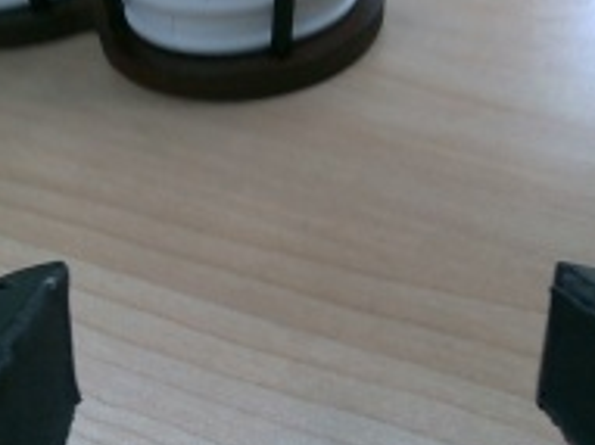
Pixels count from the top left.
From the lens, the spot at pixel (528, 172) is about 202 mm away.
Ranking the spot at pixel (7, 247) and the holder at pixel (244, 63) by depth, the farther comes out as the holder at pixel (244, 63).
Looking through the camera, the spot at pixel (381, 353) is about 161 mm away.
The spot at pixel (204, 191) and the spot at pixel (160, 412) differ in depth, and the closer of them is the spot at pixel (160, 412).
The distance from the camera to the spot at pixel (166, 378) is 158 mm.
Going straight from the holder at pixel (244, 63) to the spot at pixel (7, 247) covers 95 mm.
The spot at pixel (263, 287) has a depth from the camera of 176 mm.
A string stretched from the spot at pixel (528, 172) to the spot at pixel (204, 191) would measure 94 mm.
